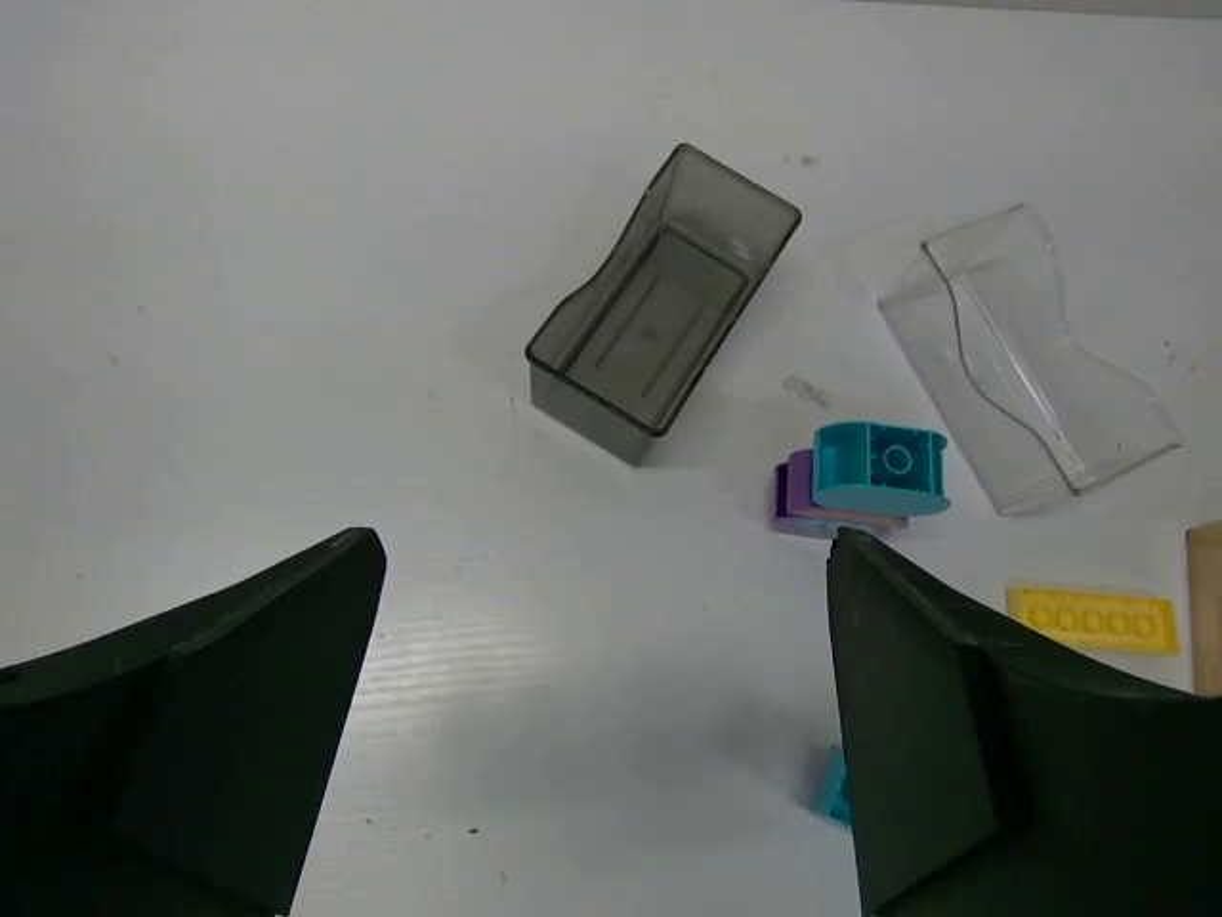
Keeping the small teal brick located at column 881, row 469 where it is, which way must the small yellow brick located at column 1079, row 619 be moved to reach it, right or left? left
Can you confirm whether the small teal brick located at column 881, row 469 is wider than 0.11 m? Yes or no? No.
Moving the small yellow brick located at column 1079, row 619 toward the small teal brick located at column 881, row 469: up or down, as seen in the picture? up
